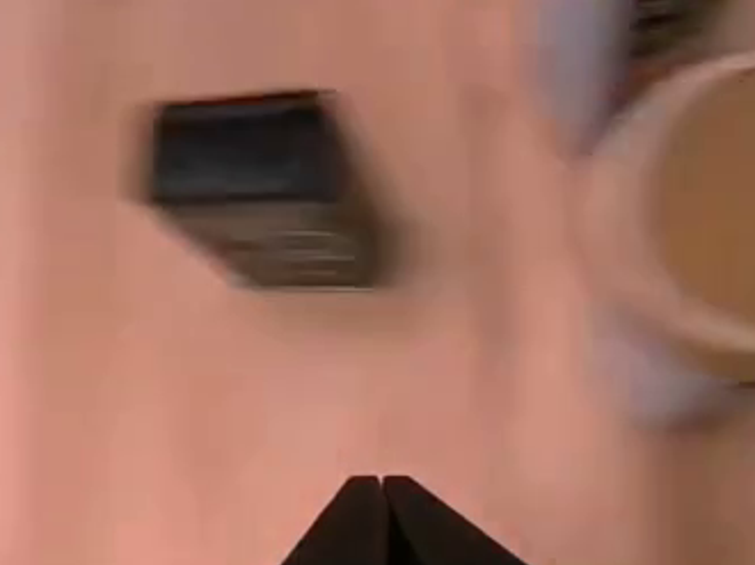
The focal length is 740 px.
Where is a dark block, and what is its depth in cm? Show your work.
Pixel: (257, 186)
Opposite edges: (145, 189), (364, 189)
Apparent span = 364 - 145 = 219 px
True span: about 6.2 cm
Distance = focal length * true span / apparent span = 740 * 6.2 / 219 = 20.9 cm
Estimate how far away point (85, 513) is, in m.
0.291
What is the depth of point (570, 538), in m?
0.235
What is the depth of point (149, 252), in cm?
30.3
